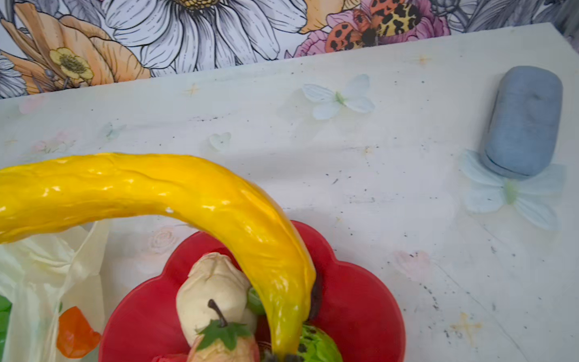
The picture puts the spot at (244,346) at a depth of 16.6 centimetres.
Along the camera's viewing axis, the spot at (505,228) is 28.3 centimetres out.
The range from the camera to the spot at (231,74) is 50.0 centimetres.
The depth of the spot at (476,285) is 25.4 centimetres.
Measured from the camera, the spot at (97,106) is 49.9 centimetres away.
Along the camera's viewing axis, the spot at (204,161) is 11.0 centimetres out.
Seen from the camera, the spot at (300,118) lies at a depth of 41.4 centimetres.
